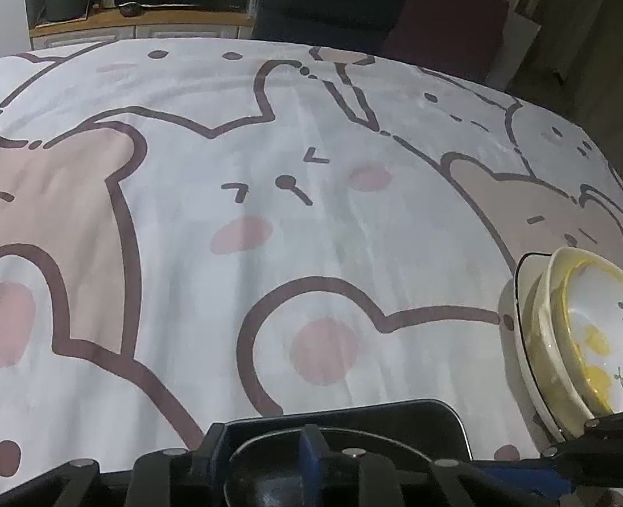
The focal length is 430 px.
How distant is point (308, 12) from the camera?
1038 millimetres

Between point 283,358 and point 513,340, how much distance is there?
189 millimetres

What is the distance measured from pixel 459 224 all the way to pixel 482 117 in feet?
0.84

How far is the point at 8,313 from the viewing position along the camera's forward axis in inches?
8.52

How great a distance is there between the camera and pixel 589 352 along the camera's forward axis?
0.28m

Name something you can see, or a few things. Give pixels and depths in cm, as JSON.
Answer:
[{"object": "tabletop", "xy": [152, 238], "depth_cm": 27.8}, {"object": "chick-printed bowl", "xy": [608, 335], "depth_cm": 30.2}]

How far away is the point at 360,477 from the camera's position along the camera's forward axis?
86 mm

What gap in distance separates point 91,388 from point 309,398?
0.414 ft

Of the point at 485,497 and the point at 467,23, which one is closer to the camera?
the point at 485,497

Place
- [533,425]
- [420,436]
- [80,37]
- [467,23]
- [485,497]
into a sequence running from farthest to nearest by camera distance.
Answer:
[467,23] > [80,37] > [533,425] > [420,436] > [485,497]

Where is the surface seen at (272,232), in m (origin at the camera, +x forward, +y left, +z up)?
(0.307, 0.028, 0.016)

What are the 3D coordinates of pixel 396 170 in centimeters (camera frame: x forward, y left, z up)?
(39.6, -8.1, 8.0)

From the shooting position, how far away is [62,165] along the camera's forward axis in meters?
0.30

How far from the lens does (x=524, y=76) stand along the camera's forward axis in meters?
2.51

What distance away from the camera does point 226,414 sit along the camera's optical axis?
0.713ft

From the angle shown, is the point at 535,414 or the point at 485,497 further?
the point at 535,414

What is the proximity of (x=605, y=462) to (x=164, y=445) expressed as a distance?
0.21m

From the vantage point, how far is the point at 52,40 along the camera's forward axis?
1.56 m
